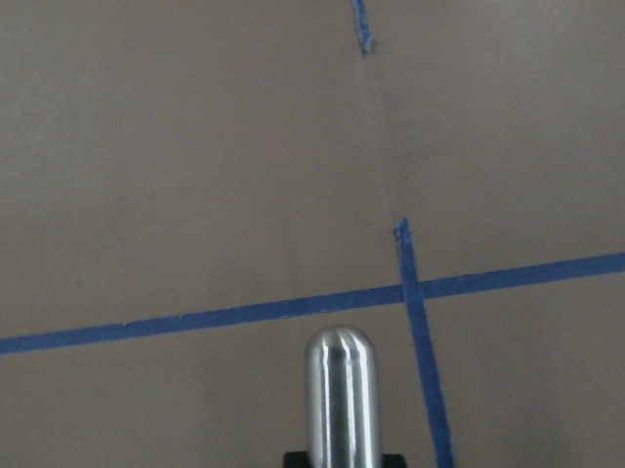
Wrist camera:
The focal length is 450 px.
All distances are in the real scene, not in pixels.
Pixel (213, 215) lies at a distance from pixel (497, 175) of about 16.4 cm.
Measured point to point, pixel (420, 121) and pixel (332, 412) are 18.1 cm apart.
The z-distance from the camera to pixel (497, 175) is 25.1 cm.
From pixel (91, 66) to pixel (60, 256) it is 12.9 cm.
Pixel (91, 66) appears at a camera distance of 30.4 cm.
